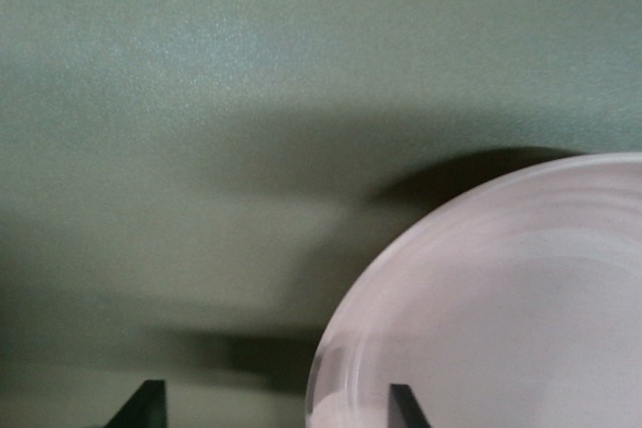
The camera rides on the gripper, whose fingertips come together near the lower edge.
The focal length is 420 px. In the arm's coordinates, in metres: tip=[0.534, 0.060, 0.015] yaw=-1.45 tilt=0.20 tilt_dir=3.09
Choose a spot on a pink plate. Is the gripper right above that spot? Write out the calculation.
Pink plate: pixel (504, 306)
Spot straight below the gripper: (282, 376)
Error right in the image ≈ 0.092 m
Error up in the image ≈ 0.035 m
Image right, in the arm's axes = (cos(yaw), sin(yaw)) = (cos(-1.45), sin(-1.45)) = (0.121, -0.993)
Image up, in the arm's axes = (-sin(yaw), cos(yaw)) = (0.993, 0.121)
Move = error right × image right + error up × image up = 0.092 × (0.121, -0.993) + 0.035 × (0.993, 0.121) = (0.046, -0.087) m
Target = tip + move = (0.534, 0.060) + (0.046, -0.087) = (0.580, -0.027) m
Length of the move = √(0.046² + (-0.087)²) = 0.098 m
Lined up (within 0.02 m)? 0.098 ≥ 0.02, so no
